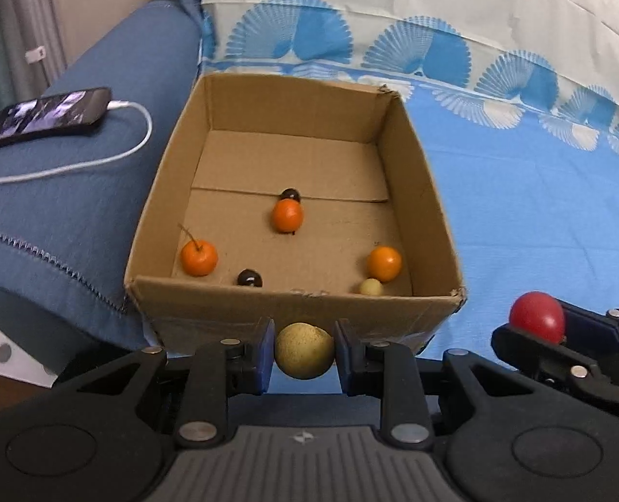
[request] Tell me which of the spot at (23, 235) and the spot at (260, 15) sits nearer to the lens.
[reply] The spot at (23, 235)
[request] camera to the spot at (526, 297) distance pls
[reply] 0.145 meters
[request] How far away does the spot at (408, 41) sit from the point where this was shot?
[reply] 0.670 meters
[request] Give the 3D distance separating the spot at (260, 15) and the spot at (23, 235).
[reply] 0.619 meters
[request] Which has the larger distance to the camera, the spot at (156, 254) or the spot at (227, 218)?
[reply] The spot at (227, 218)
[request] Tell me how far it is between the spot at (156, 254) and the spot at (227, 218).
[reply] 0.124 meters
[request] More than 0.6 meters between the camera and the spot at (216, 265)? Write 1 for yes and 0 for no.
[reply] 0
